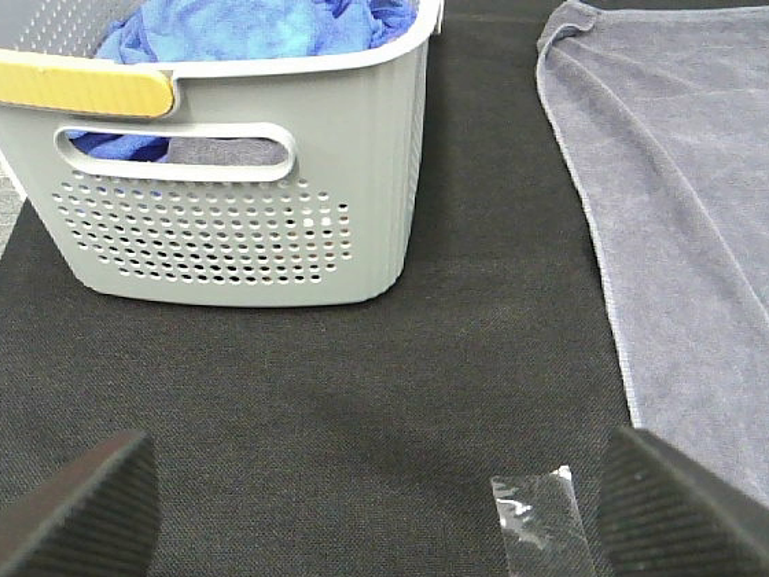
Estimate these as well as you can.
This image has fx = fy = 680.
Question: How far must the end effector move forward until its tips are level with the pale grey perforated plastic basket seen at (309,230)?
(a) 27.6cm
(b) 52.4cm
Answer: a

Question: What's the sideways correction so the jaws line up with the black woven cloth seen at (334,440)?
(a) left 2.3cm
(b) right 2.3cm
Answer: a

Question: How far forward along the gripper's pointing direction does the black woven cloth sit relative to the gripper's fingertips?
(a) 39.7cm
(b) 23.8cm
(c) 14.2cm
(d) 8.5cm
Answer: b

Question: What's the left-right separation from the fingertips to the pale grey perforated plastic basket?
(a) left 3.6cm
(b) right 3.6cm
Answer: a

